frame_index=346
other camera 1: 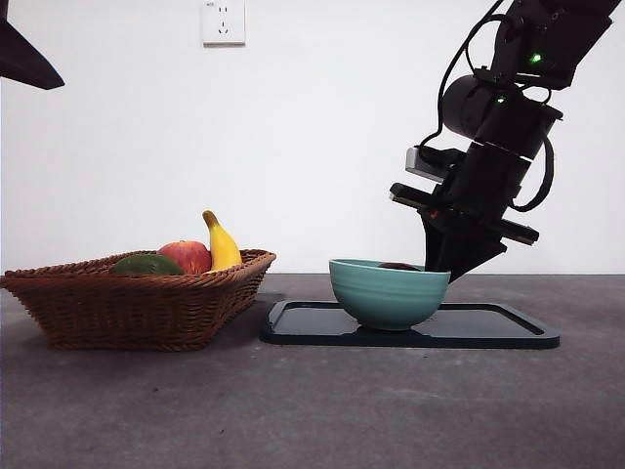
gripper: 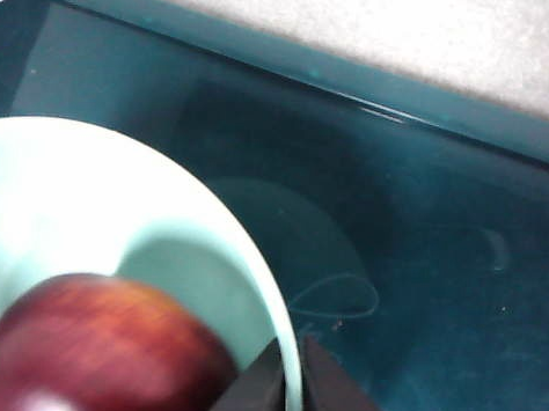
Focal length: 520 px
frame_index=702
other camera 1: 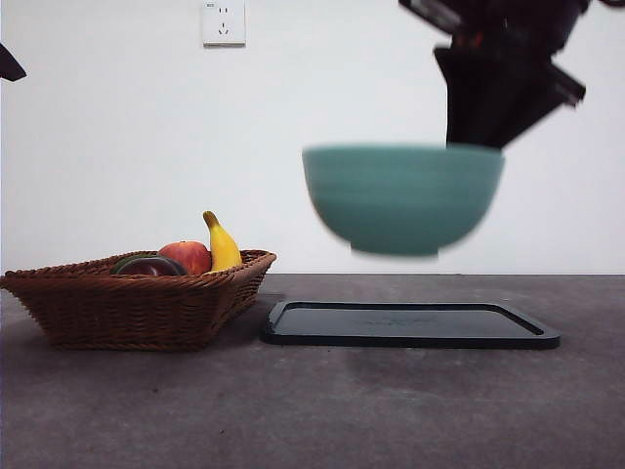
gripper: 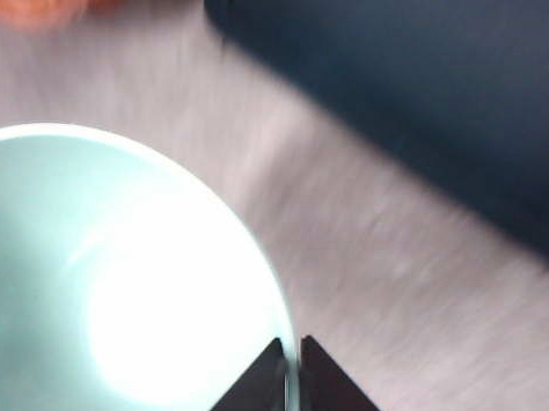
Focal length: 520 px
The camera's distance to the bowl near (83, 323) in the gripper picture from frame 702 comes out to 159 mm.
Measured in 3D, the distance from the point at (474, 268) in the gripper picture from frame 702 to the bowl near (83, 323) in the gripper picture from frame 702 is 169 mm.
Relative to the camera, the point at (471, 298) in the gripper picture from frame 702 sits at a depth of 237 mm.
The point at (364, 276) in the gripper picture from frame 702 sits 247 mm from the camera.
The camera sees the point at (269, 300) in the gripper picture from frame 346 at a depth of 97 mm.
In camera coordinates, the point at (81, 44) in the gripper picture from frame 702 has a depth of 290 mm.
